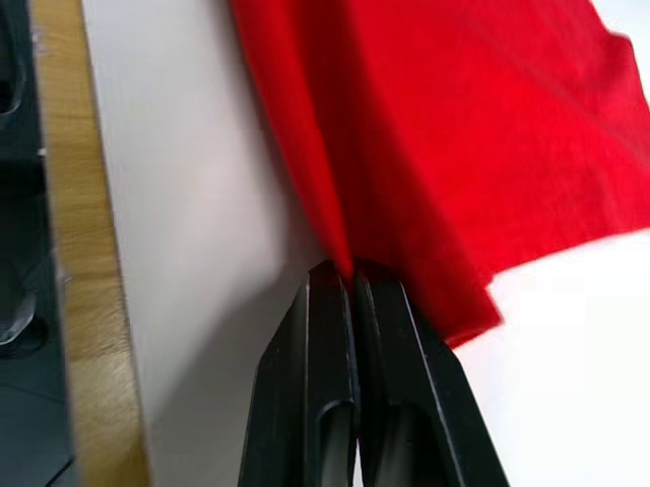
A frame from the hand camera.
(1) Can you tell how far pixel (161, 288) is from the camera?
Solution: I'd say 3.3 inches.
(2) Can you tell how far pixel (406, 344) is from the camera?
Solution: I'd say 2.5 inches.
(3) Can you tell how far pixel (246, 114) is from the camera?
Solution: I'd say 4.0 inches.
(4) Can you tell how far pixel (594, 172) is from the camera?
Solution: I'd say 6.7 inches.
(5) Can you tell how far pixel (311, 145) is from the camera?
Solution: I'd say 3.8 inches.
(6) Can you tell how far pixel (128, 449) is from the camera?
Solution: I'd say 2.7 inches.
